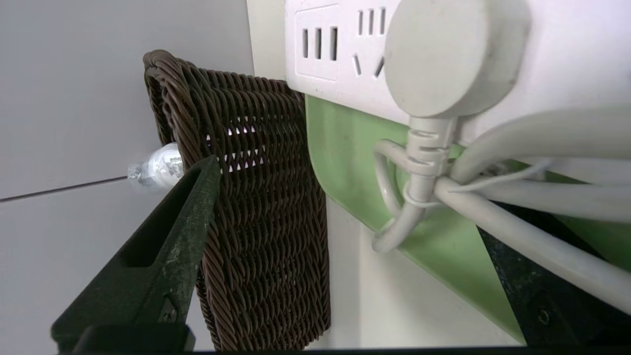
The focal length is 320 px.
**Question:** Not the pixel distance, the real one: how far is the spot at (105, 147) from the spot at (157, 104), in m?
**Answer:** around 0.069 m

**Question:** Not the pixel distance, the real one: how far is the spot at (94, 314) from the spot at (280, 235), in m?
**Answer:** around 0.184 m

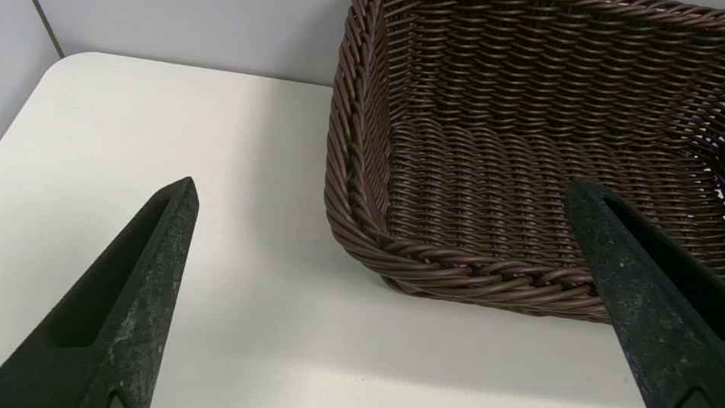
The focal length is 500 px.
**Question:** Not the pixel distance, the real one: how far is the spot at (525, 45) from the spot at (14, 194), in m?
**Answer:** around 0.329 m

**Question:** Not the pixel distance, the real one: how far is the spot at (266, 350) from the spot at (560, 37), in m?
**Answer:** around 0.251 m

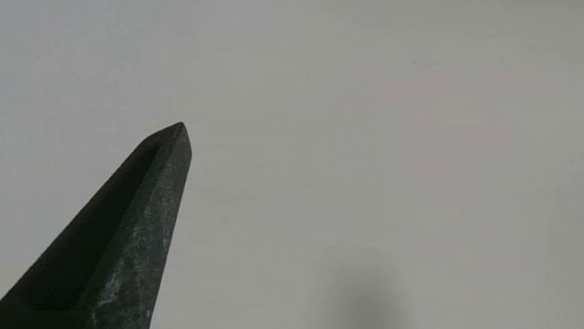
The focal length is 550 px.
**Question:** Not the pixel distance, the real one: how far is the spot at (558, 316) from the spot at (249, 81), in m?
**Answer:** around 0.189 m

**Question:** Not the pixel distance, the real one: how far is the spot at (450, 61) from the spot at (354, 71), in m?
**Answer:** around 0.058 m

